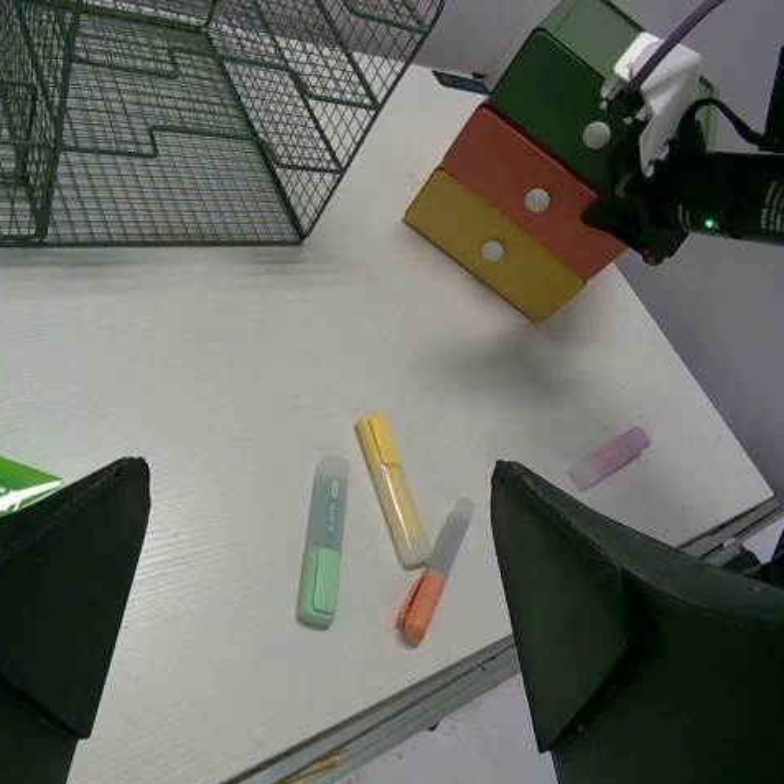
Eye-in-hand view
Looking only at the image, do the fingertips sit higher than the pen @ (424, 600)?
Yes.
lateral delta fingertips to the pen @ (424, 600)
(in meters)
Right by 0.060 meters.
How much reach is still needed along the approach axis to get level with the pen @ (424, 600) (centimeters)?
Around 8.8 centimeters.
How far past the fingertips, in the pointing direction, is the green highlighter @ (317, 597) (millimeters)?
Around 78 millimeters.
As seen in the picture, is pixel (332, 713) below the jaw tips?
Yes.
